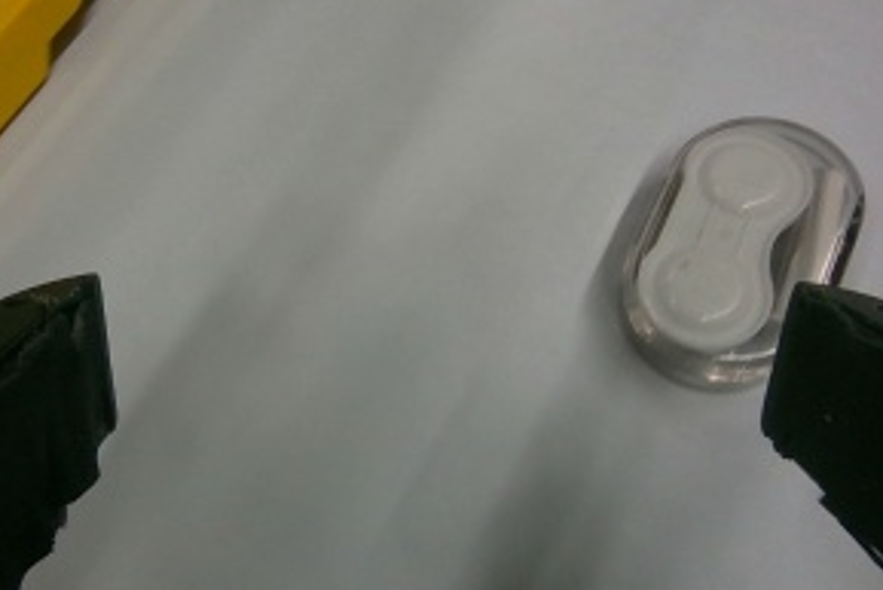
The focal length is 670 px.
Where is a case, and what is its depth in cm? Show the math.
Location: (740, 249)
Opposite edges: (649, 358), (819, 134)
Size in pixels = √((819 − 649)² + (358 − 134)²) = 281 px
True size ≈ 6.6 cm
Depth = focal length × true size ÷ size in pixels = 670 × 6.6 ÷ 281 = 15.7 cm
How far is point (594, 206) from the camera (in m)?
0.17
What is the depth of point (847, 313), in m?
0.08
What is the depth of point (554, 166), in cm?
18.0
